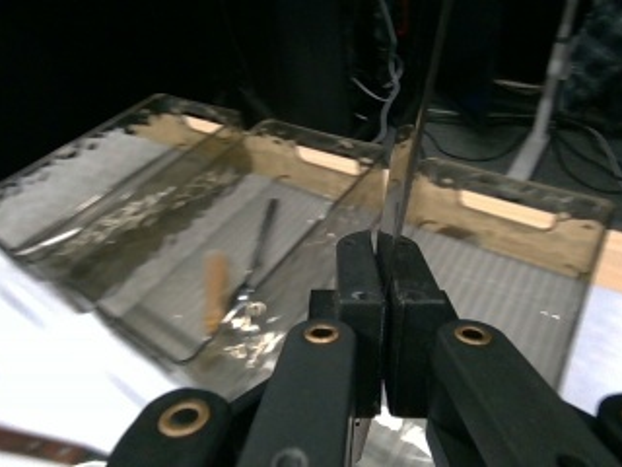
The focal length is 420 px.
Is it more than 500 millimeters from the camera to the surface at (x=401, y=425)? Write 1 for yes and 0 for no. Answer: 0
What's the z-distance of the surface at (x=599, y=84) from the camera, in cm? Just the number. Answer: 81
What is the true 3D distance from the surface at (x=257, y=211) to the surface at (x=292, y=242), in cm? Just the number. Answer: 7
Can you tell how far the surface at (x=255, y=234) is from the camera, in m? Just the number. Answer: 0.45
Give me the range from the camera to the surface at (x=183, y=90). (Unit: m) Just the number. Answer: 1.44
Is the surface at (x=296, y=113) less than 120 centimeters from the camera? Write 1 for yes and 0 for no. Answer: 0
